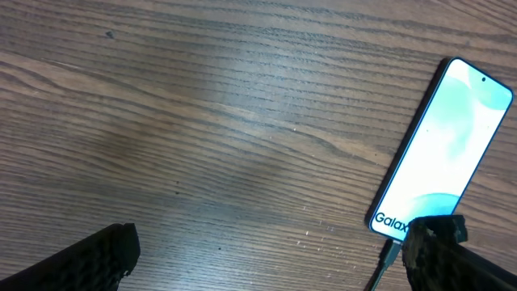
### Please say if the phone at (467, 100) is on the left or right of the tool.
Right.

### How far away does the phone sit from the point where this was shot? A rough figure will do.
8 inches.

